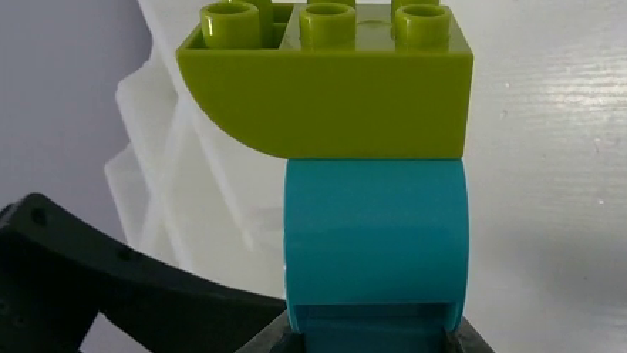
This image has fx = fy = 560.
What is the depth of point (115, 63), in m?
0.709
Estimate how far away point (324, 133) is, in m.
0.104
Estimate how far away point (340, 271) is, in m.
0.106
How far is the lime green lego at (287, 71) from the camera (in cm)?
9.7
